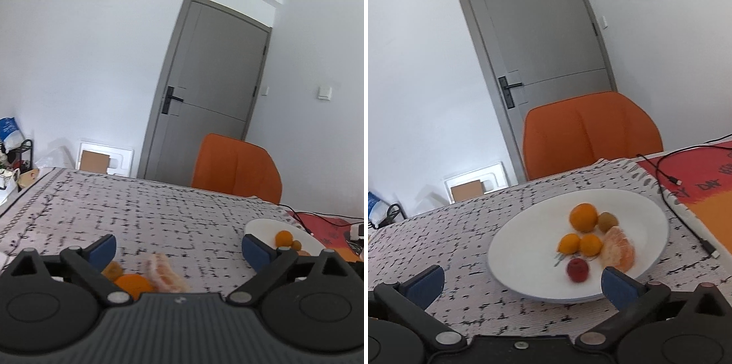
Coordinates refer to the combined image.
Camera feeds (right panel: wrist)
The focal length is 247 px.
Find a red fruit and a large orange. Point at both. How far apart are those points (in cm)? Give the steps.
Red fruit: at (578, 270), depth ~ 23.4 cm
Large orange: at (584, 217), depth ~ 29.9 cm
Gap in the image plane ~ 5.5 cm
Depth gap = 29.9 - 23.4 = 6.5 cm
Distance = sqrt(gap in the image plane**2 + depth gap**2) = sqrt(5.5**2 + 6.5**2) = 8.5 cm
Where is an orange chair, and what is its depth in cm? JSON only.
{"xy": [592, 133], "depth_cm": 78.5}
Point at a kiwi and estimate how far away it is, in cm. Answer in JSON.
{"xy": [608, 221], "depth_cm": 28.5}
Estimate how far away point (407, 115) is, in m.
1.62
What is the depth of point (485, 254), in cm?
34.3
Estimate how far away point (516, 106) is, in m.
1.60
